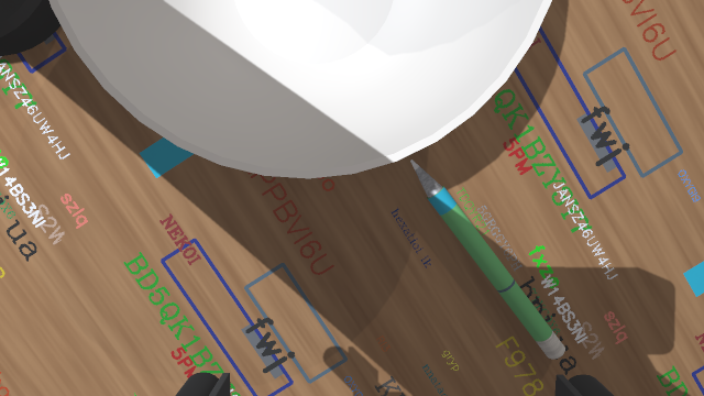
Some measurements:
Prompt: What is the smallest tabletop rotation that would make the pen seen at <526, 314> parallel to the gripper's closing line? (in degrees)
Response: 52 degrees

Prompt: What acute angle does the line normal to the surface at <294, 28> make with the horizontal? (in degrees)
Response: 90 degrees

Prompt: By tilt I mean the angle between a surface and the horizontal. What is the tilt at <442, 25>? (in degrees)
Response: 44 degrees

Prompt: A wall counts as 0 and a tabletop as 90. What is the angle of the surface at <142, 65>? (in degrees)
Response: 30 degrees

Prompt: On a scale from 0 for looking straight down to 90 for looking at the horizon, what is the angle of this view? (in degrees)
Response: 5 degrees

